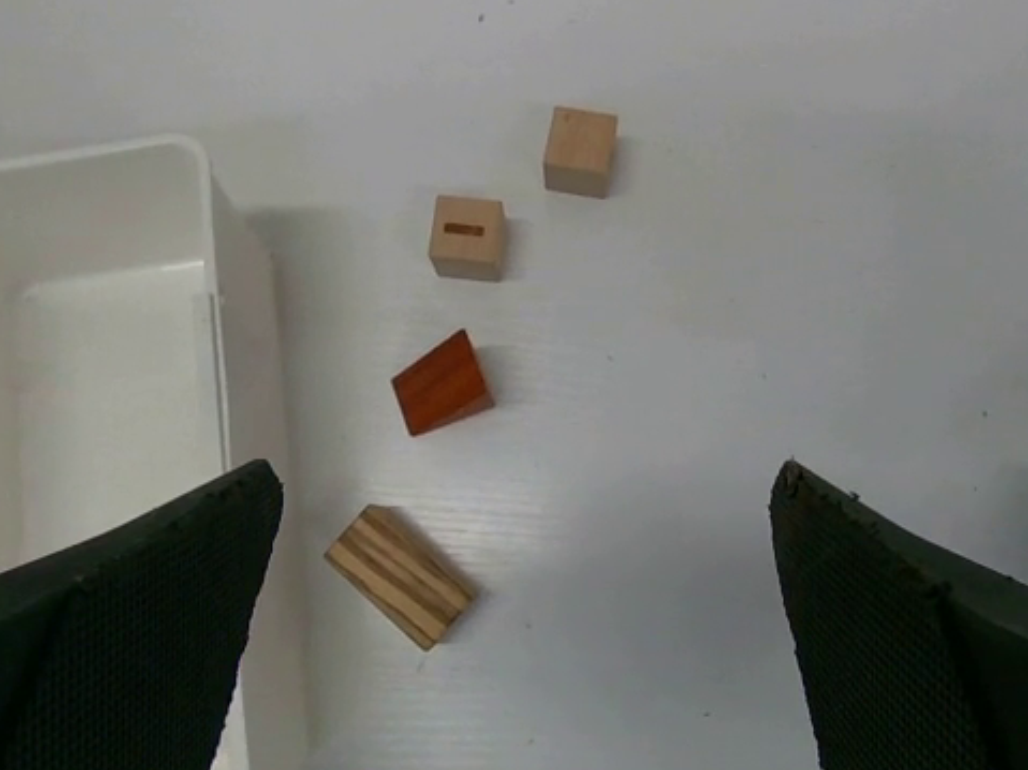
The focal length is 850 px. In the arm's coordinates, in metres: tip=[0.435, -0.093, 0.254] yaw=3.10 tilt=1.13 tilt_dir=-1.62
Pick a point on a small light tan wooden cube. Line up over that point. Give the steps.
Small light tan wooden cube: at (464, 234)
Spot straight below the gripper: (540, 549)
Gap right in the picture ≈ -0.035 m
Gap up in the picture ≈ 0.137 m
Picture right, in the arm's axes = (cos(yaw), sin(yaw)) = (cos(3.10), sin(3.10)) = (-0.999, 0.042)
Picture up, in the arm's axes = (-sin(yaw), cos(yaw)) = (-0.042, -0.999)
Move = gap right · picture right + gap up · picture up = -0.035 · (-0.999, 0.042) + 0.137 · (-0.042, -0.999) = (0.029, -0.138) m
Goal = tip + move = (0.435, -0.093) + (0.029, -0.138) = (0.464, -0.231) m
Length of the move = √(0.029² + (-0.138)²) = 0.141 m
Lined up to begin with (within 0.02 m)? 0.141 ≥ 0.02, so no
